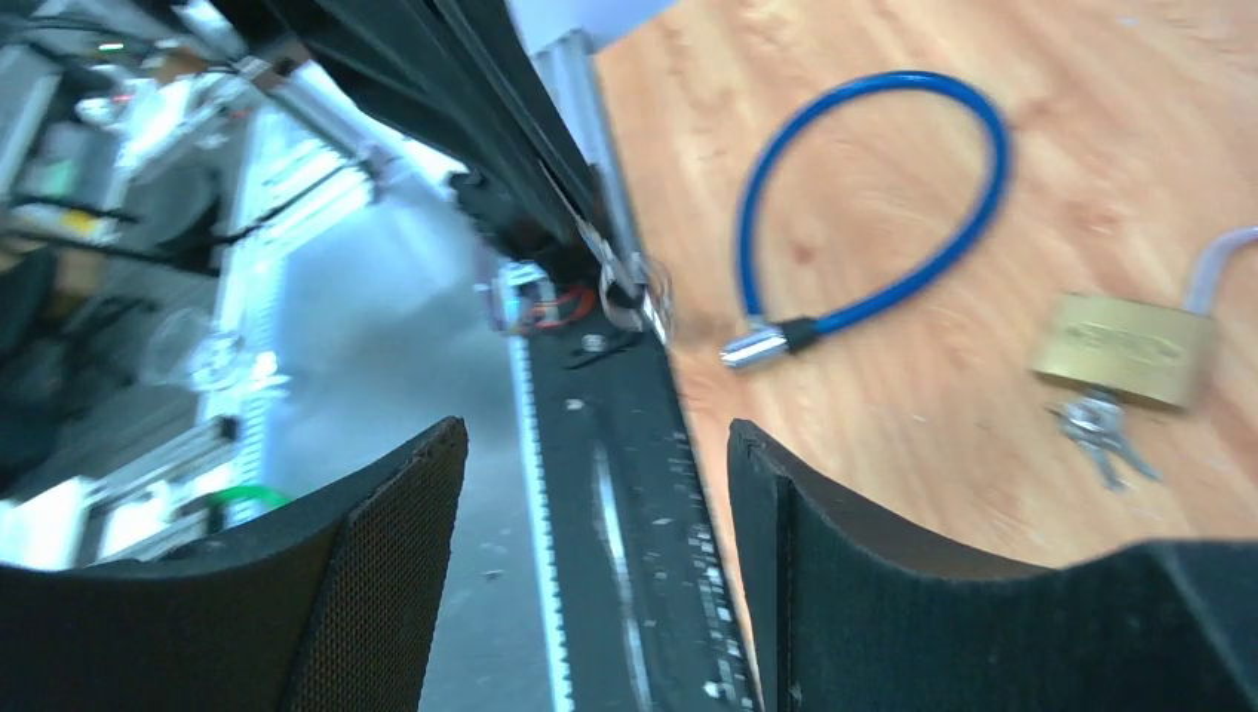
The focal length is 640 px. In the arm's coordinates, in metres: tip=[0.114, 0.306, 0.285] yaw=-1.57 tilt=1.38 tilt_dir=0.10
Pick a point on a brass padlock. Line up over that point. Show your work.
Brass padlock: pixel (1129, 349)
Going straight down, the gripper lands at: (823, 588)
Offset right in the picture: about 0.174 m
Offset up in the picture: about 0.102 m
Picture right, in the arm's axes = (cos(yaw), sin(yaw)) = (cos(-1.57), sin(-1.57)) = (0.001, -1.000)
Picture up, in the arm's axes = (-sin(yaw), cos(yaw)) = (1.000, 0.001)
Move = offset right * picture right + offset up * picture up = 0.174 * (0.001, -1.000) + 0.102 * (1.000, 0.001) = (0.102, -0.174) m
Target = tip + move = (0.114, 0.306) + (0.102, -0.174) = (0.216, 0.132) m
Distance to move = sqrt(0.102^2 + (-0.174)^2) = 0.202 m
Lined up before the move (within 0.02 m)? 0.202 >= 0.02, so no
